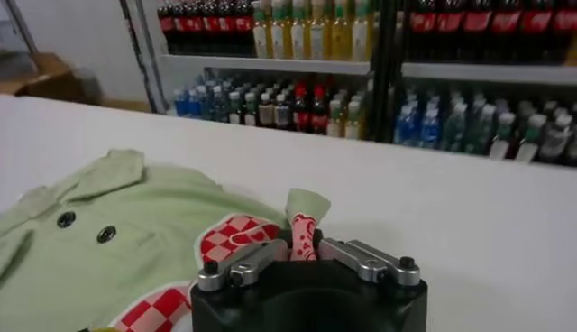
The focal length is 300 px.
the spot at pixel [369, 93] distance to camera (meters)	0.96
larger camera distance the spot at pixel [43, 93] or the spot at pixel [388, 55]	spot at pixel [43, 93]
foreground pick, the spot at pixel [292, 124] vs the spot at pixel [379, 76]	spot at pixel [379, 76]
